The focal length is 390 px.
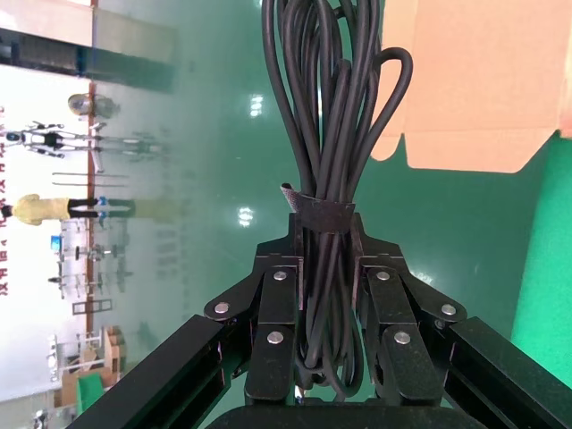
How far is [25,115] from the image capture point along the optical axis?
4.180 m

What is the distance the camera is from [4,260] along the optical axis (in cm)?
442.3

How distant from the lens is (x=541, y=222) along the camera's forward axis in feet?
1.273

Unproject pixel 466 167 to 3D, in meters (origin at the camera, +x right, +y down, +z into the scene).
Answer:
(0.213, -0.055, 0.449)

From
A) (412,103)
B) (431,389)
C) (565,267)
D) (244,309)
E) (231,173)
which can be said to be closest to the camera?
(431,389)

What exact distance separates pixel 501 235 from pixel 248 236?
0.585m

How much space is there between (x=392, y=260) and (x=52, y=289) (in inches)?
216.09

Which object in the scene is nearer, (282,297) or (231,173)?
(282,297)

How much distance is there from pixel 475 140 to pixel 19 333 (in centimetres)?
563.1

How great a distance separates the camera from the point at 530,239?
0.397 metres

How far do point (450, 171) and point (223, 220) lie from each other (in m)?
0.655

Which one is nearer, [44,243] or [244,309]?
[244,309]

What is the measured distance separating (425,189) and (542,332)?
0.686 feet

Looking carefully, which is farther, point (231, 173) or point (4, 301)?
point (4, 301)

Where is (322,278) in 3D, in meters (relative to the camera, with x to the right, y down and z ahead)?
(0.014, 0.024, 0.145)

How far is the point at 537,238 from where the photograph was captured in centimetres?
39.0

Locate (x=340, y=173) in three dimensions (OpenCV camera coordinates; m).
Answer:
(0.020, -0.015, 0.139)

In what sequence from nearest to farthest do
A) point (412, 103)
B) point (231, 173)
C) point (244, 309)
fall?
point (244, 309) → point (412, 103) → point (231, 173)

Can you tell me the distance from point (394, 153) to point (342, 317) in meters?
0.427

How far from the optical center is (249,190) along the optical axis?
0.894 meters

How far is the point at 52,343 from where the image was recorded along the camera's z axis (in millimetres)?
4907

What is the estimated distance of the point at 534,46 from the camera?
379 millimetres

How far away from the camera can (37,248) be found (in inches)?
179.78
